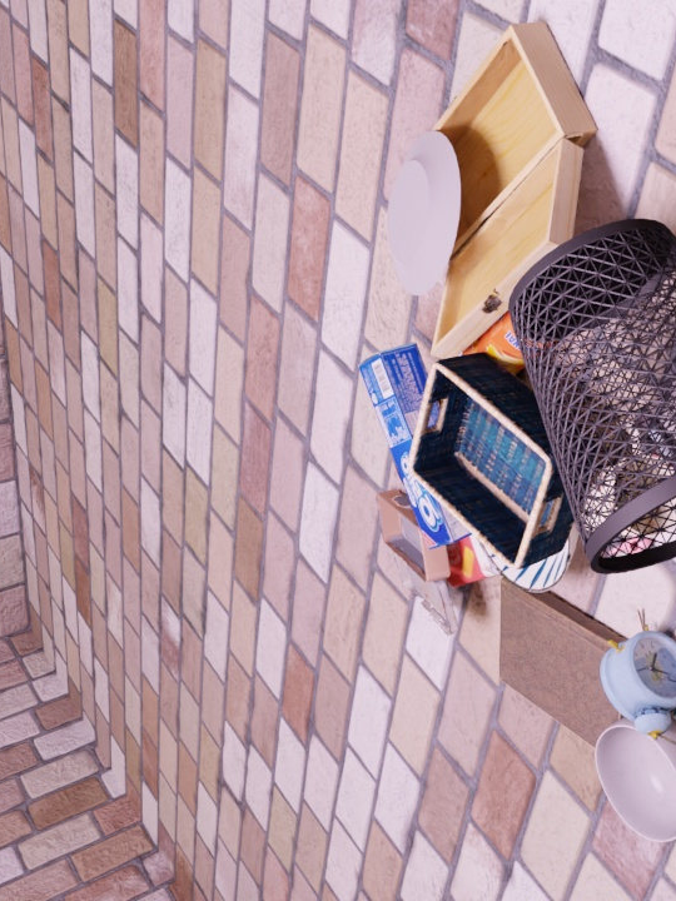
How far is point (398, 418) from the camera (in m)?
1.253
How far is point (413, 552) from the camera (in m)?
1.453
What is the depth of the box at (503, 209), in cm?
116.0
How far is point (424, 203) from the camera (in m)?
1.214
